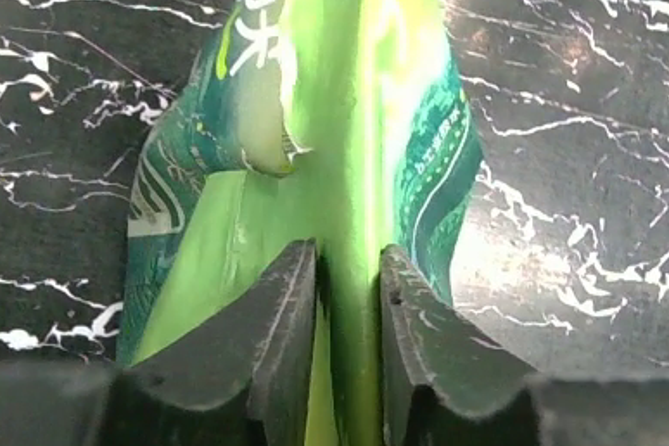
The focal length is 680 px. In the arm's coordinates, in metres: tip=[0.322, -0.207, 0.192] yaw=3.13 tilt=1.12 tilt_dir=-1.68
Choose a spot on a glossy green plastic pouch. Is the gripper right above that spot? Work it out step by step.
Glossy green plastic pouch: pixel (318, 125)
Where the gripper would land: (344, 261)
Offset right in the picture ≈ -0.008 m
Offset up in the picture ≈ 0.027 m
Picture right, in the arm's axes = (cos(yaw), sin(yaw)) = (cos(3.13), sin(3.13)) = (-1.000, 0.012)
Picture up, in the arm's axes = (-sin(yaw), cos(yaw)) = (-0.012, -1.000)
Move = offset right · picture right + offset up · picture up = -0.008 · (-1.000, 0.012) + 0.027 · (-0.012, -1.000) = (0.008, -0.027) m
Goal = tip + move = (0.322, -0.207) + (0.008, -0.027) = (0.330, -0.234) m
Distance to move = √(0.008² + (-0.027)²) = 0.028 m
Lined up (within 0.02 m)? 0.028 ≥ 0.02, so no
